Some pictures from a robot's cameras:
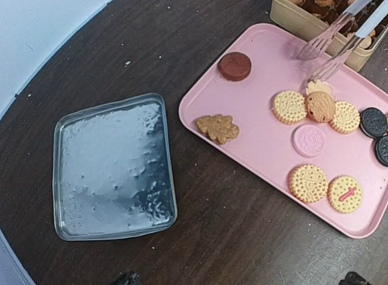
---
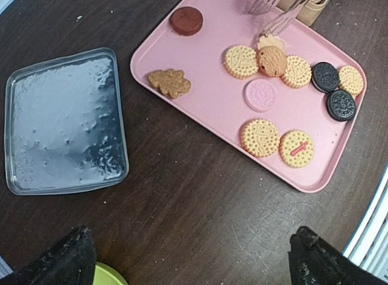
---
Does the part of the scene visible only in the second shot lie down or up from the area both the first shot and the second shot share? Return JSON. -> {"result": "down"}
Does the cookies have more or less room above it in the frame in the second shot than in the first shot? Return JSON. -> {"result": "less"}
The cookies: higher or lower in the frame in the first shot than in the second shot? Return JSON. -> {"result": "lower"}
